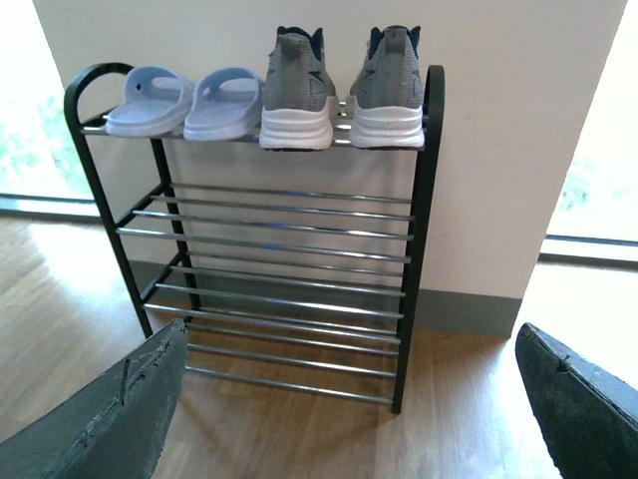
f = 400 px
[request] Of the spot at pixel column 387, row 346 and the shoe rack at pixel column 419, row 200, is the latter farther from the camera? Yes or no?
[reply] no
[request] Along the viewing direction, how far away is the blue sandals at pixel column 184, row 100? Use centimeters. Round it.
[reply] roughly 54 cm
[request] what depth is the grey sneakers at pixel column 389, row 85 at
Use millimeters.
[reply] roughly 432 mm
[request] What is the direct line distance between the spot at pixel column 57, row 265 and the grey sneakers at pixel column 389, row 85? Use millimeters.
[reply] roughly 1174 mm
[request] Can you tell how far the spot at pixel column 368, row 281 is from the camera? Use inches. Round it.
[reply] roughly 37 in
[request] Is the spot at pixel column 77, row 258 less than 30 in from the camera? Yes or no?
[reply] no
